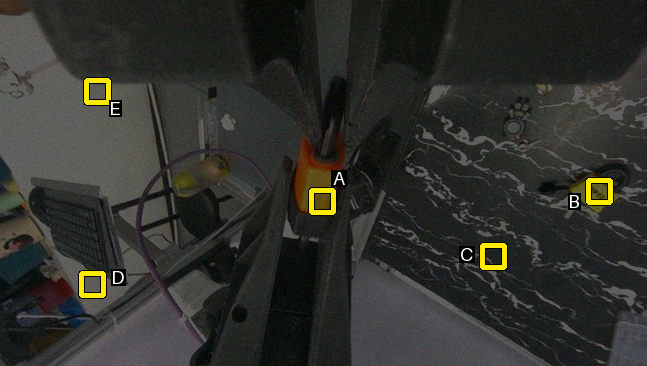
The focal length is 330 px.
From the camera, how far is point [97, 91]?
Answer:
The camera sees point [97, 91] at a depth of 2.115 m.
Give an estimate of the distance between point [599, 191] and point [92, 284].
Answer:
A string stretched from point [599, 191] to point [92, 284] would measure 3.379 m.
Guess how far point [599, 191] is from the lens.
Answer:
The distance from the camera to point [599, 191] is 0.457 m.
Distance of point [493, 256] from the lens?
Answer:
The distance between the camera and point [493, 256] comes out to 0.624 m.
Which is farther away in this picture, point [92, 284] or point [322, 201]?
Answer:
Between point [92, 284] and point [322, 201], the one lying at greater depth is point [92, 284].
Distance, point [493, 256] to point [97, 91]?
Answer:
Point [493, 256] and point [97, 91] are 2.459 m apart.
